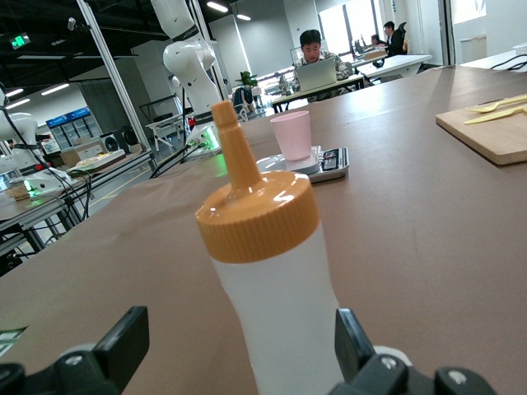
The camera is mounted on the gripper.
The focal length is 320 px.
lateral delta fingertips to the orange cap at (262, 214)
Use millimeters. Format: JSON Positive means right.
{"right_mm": 9}

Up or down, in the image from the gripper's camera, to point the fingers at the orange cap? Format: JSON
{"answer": "up"}

